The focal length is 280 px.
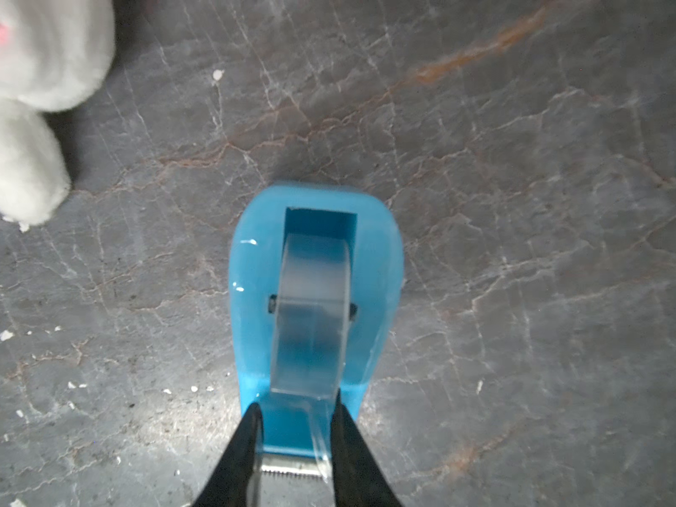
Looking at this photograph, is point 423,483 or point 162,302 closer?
point 162,302

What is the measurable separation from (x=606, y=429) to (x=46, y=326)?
27.3 cm

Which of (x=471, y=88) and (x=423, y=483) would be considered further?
(x=423, y=483)

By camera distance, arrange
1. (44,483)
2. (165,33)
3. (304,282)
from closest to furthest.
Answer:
(304,282) < (165,33) < (44,483)

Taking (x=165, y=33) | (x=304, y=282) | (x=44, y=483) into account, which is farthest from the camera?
(x=44, y=483)

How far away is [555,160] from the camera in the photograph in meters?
0.133

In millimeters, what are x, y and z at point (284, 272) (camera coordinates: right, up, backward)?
(-15, -5, -78)

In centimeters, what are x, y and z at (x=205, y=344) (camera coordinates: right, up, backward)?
(-6.3, -4.0, -12.7)

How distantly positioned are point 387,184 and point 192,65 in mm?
93

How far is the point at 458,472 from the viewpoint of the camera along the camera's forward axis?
5.95 inches

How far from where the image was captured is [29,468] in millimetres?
127

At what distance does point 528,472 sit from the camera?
0.508 ft

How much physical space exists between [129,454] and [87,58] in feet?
0.536

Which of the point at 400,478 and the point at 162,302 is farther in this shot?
the point at 400,478

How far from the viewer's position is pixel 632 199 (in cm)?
13.9

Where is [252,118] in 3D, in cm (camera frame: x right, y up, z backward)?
(-3.6, 5.3, -11.6)

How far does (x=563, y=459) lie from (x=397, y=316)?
0.361 ft

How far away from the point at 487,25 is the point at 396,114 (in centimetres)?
4.7

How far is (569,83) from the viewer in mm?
129

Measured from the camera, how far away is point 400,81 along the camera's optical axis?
0.397 feet

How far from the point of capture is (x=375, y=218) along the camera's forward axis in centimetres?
8.6

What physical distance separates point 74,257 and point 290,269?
0.368 ft

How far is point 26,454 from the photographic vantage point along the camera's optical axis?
12.6 centimetres
